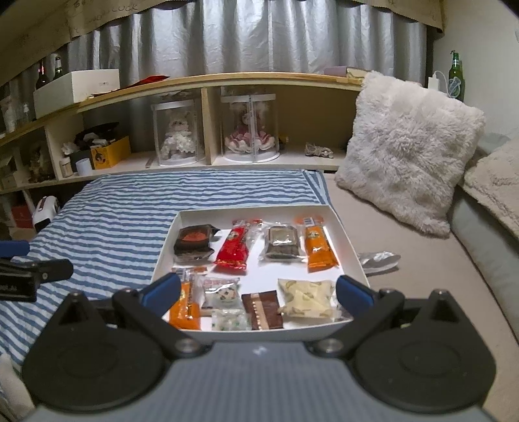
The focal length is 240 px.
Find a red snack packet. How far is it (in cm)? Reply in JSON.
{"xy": [233, 255], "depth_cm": 40.7}
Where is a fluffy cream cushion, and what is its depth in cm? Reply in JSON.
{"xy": [413, 141], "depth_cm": 45.7}
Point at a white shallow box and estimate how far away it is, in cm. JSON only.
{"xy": [262, 276], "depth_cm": 40.1}
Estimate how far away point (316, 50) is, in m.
0.776
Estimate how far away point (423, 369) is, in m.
0.039
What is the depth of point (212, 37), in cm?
75.5
